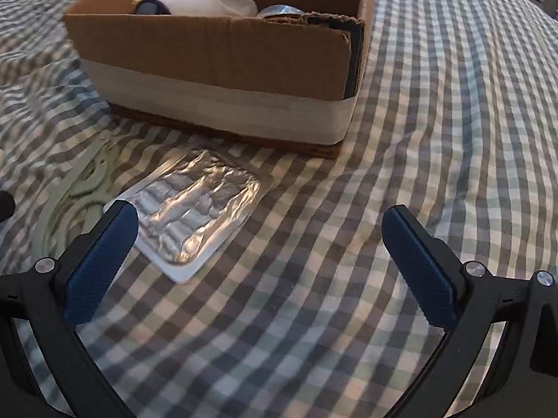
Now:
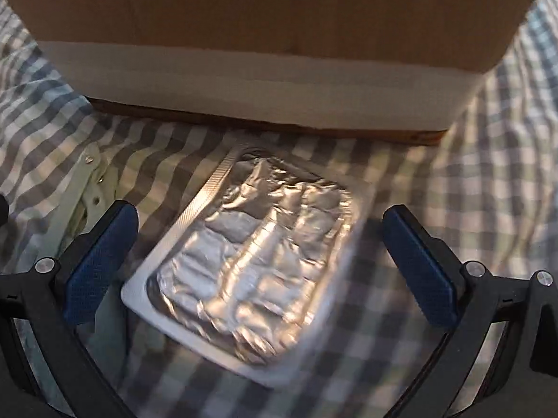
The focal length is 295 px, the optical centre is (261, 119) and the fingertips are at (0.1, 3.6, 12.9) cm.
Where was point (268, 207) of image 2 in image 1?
[201, 176]
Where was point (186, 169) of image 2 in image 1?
[161, 152]
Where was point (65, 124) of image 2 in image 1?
[89, 117]
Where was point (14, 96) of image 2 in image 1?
[54, 93]
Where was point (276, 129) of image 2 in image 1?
[221, 136]
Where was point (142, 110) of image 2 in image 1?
[141, 115]
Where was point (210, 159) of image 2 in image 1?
[176, 148]
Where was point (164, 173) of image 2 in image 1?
[147, 153]
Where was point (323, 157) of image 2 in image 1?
[247, 156]
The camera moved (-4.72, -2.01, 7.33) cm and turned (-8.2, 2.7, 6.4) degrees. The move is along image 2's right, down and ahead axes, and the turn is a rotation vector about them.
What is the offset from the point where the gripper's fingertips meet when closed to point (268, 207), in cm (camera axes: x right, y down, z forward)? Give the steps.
In image 1: (201, 176)
Lens distortion: small
Without the rotation = (201, 176) rotated by (8.2, -2.7, -6.4) degrees = (192, 141)
Parallax in x = 192 − 268 = -76 px
Pixels from centre = 192 − 261 = -69 px
Depth = (focal length × move right − pixels from centre × move ahead) ÷ parallax = (295 × (-4.72) − (-69) × 7.33) ÷ (-76) = (-1392.4 − (-505.77)) ÷ (-76) = -886.63 ÷ (-76) = 11.7 cm
Right of the camera = (x − centre x) × depth ÷ focal length = (268 − 261) × 11.7 ÷ 295 = 0.3 cm
Down from the camera = (y − centre y) × depth ÷ focal length = (207 − 119) × 11.7 ÷ 295 = 3.5 cm
Offset = (right, down, depth) − fingertips = (0.3, 3.5, 11.7) − (0.1, 3.6, 12.9) = (0.2, -0.1, -1.2) cm
Would the fingertips close on that exact spot? yes
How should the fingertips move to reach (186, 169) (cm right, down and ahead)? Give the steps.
In image 1: (161, 152)
Lens distortion: small
Without the rotation = (161, 152) rotated by (8.2, -2.7, -6.4) degrees = (148, 122)
Parallax in y = 122 − 169 = -47 px
Pixels from centre = 122 − 119 = 3 px
Depth = (focal length × move down − pixels from centre × move ahead) ÷ parallax = (295 × (-2.01) − 3 × 7.33) ÷ (-47) = (-592.95 − 21.99) ÷ (-47) = -614.94 ÷ (-47) = 13.1 cm
Right of the camera = (x − centre x) × depth ÷ focal length = (186 − 261) × 13.1 ÷ 295 = -3.3 cm
Down from the camera = (y − centre y) × depth ÷ focal length = (169 − 119) × 13.1 ÷ 295 = 2.2 cm
Offset = (right, down, depth) − fingertips = (-3.3, 2.2, 13.1) − (0.1, 3.6, 12.9) = (-3.4, -1.4, 0.2) cm
Would the fingertips close on that exact spot? maybe
